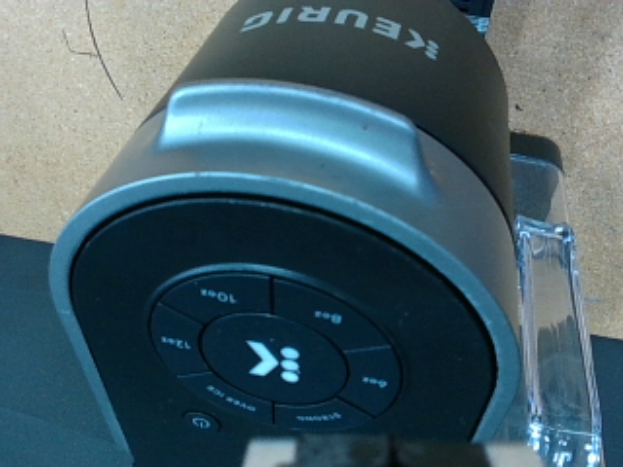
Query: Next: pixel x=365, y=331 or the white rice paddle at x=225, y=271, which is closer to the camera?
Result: not in frame
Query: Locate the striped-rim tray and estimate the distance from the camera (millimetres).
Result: not visible
